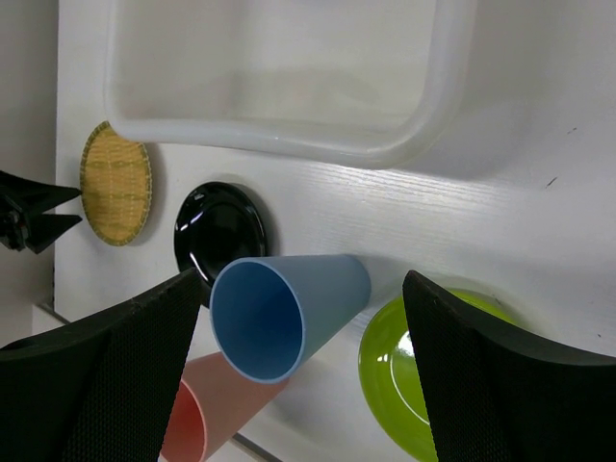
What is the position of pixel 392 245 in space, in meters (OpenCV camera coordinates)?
(0.067, 0.016, 0.335)

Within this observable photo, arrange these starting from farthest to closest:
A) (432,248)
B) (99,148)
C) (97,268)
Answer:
(97,268) > (99,148) > (432,248)

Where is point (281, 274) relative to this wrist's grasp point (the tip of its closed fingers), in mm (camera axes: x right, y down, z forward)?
(-17, 11, 94)

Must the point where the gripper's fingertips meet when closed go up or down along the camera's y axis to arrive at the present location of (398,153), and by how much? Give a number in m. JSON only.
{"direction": "up", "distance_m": 0.058}

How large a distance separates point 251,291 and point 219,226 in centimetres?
15.3

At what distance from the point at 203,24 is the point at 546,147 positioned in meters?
0.338

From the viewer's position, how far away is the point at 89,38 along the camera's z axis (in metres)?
0.575

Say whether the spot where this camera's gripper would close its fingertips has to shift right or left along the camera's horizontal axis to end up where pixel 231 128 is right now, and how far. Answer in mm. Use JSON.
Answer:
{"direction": "left", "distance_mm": 52}

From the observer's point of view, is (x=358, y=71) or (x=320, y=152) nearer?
(x=320, y=152)

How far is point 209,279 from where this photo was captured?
0.453 m

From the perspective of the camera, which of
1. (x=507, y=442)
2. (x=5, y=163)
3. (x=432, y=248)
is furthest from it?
(x=5, y=163)

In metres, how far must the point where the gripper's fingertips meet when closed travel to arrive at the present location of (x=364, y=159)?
0.088

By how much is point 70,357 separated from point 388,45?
0.327 metres

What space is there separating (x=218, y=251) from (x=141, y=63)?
0.209 metres

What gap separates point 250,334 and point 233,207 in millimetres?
165

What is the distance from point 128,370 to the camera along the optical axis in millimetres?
92

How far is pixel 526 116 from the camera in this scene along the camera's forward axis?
272mm

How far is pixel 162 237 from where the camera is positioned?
1.677 feet

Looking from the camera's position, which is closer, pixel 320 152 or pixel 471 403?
pixel 471 403

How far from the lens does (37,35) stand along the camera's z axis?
2.147ft

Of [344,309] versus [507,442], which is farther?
[344,309]

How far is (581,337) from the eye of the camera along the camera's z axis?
263 millimetres

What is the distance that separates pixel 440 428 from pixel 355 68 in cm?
30.8

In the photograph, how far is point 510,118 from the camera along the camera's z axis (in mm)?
277

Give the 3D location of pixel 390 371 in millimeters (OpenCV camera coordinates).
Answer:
(66, 128, 336)

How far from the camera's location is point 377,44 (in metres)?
0.326

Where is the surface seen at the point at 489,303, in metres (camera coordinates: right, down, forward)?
(0.135, 0.059, 0.292)
